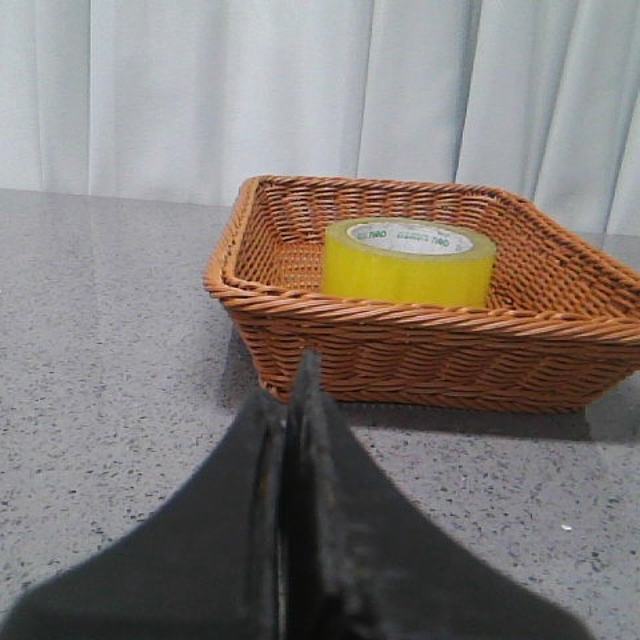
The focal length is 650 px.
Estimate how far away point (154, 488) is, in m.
0.268
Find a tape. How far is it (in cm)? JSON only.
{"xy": [380, 259], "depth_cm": 38.5}
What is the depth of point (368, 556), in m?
0.066
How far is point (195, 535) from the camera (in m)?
0.071
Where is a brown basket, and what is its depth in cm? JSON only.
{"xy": [574, 320], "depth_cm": 29.9}
